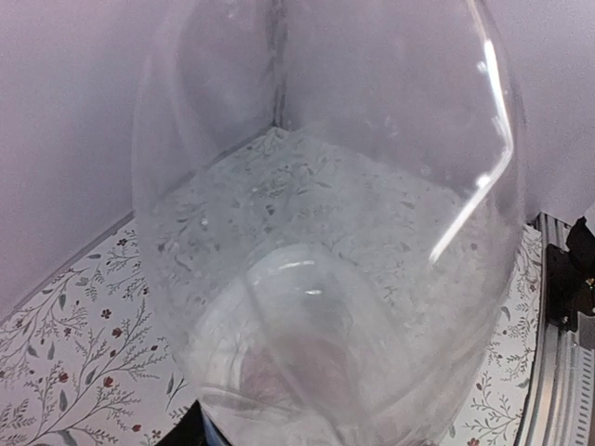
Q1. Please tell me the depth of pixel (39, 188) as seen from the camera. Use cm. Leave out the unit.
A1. 38.6

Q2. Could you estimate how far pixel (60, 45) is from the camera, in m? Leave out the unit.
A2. 0.325

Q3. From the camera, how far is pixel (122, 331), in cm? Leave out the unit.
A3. 37.7

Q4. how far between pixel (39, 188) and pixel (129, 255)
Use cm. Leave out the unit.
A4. 19.1

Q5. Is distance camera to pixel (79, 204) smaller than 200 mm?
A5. nope

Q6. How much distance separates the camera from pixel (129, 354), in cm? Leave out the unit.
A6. 35.4

